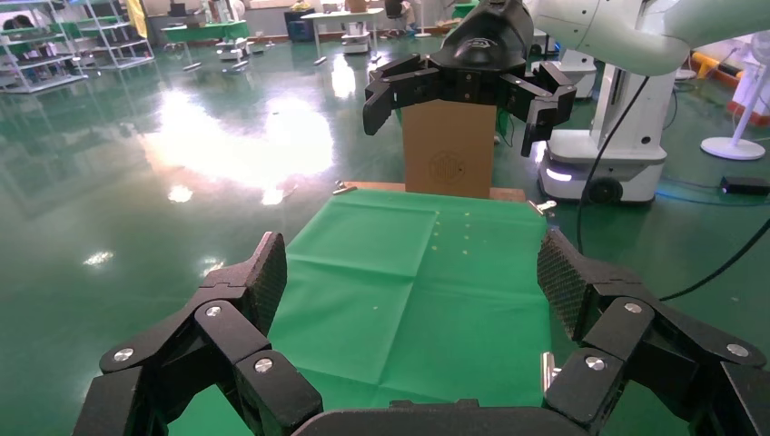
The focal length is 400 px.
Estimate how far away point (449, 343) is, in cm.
67.6
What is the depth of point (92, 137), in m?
3.296
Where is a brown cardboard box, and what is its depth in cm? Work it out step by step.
Location: (448, 127)
Edge pixels: (404, 145), (492, 150)
Apparent size = sqrt((492 - 404)**2 + (150 - 145)**2) = 88 px
True size ~ 33.0 cm
Distance = focal length * true size / apparent size = 400 * 33.0 / 88 = 150.0 cm
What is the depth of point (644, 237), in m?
1.855
